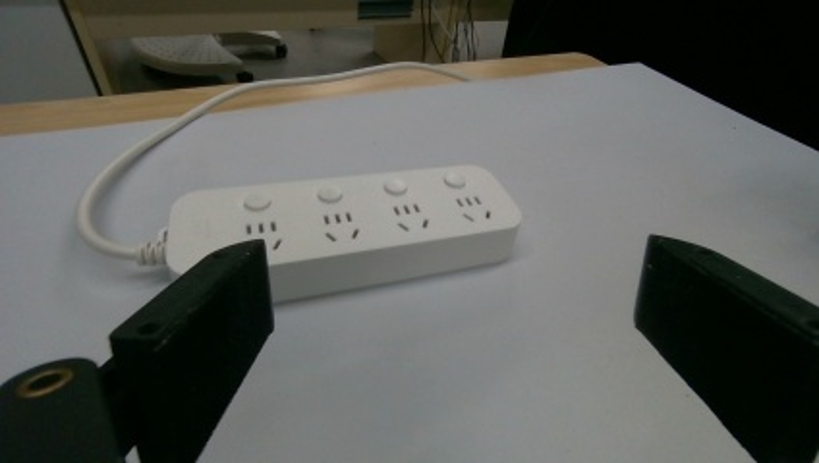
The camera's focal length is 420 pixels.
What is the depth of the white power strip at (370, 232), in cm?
23.4
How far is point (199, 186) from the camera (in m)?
0.291
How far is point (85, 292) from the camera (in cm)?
22.0
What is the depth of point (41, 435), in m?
0.048
